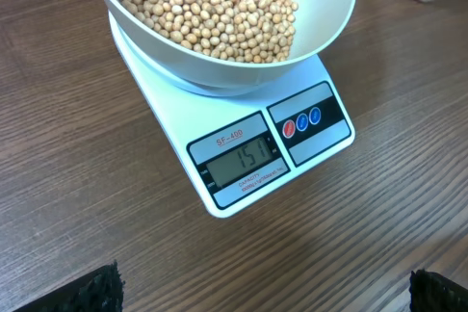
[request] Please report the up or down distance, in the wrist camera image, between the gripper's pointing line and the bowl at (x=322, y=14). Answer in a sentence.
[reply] That's 7.7 cm up, gripper frame.
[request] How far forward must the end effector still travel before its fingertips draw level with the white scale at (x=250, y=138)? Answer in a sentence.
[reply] It's 16.4 cm.
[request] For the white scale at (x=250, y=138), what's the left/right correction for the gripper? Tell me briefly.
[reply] Approximately 1.8 cm to the left.
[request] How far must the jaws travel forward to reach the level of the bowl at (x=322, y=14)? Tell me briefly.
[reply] About 18.4 cm.
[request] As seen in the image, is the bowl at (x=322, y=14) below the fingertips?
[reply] No.
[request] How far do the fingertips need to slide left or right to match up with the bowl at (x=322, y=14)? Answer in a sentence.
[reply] It's 3.5 cm to the right.
